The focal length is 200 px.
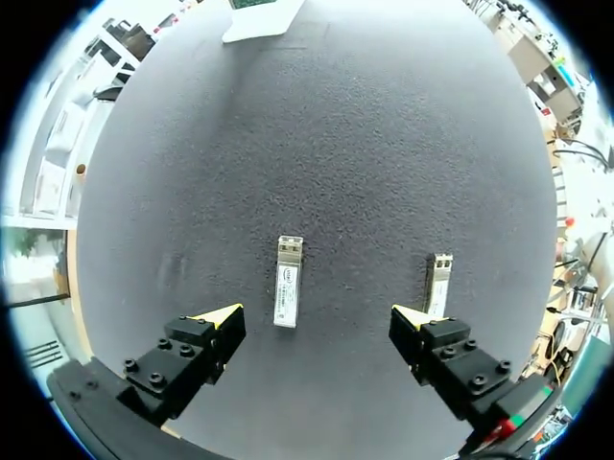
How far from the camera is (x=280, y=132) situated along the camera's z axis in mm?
126

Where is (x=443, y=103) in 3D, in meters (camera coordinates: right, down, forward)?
(0.111, -0.114, 0.122)

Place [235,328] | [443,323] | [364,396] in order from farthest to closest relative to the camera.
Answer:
[364,396]
[235,328]
[443,323]

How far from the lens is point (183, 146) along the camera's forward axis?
0.130 m

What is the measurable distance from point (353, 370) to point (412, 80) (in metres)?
0.239

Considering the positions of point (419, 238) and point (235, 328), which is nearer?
point (235, 328)

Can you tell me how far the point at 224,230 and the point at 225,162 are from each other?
49mm

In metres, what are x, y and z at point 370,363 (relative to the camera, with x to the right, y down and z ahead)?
(0.038, 0.090, 0.116)

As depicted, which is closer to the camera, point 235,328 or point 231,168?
point 235,328

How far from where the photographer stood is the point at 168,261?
0.411ft

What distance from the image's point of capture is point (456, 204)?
119 millimetres

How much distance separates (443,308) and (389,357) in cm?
5.1

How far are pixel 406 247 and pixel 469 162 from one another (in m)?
0.093

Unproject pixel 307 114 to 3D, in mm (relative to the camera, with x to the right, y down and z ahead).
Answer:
(-6, -86, 126)

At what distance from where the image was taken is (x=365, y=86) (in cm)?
12.6

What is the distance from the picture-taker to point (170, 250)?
0.126m

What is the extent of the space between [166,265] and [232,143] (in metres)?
0.107

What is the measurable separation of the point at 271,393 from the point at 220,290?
8.9 centimetres

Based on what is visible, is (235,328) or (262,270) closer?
(235,328)

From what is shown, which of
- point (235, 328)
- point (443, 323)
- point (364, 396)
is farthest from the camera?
point (364, 396)

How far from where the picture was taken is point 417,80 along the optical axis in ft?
0.407

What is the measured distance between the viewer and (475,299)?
0.115 meters

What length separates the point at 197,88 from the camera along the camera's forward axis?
5.26 inches
